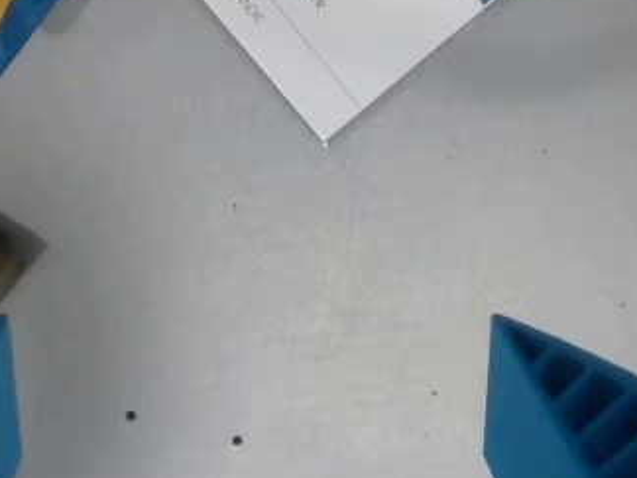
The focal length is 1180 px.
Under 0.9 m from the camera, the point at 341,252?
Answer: Yes.
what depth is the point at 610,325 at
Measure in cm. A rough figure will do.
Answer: Around 38 cm.
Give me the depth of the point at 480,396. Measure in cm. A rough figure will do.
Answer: Somewhere near 39 cm.
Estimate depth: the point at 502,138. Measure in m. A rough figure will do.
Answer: That's 0.36 m.
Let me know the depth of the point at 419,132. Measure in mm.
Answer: It's 354 mm away.
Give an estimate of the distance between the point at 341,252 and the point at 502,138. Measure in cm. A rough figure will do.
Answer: ~6 cm
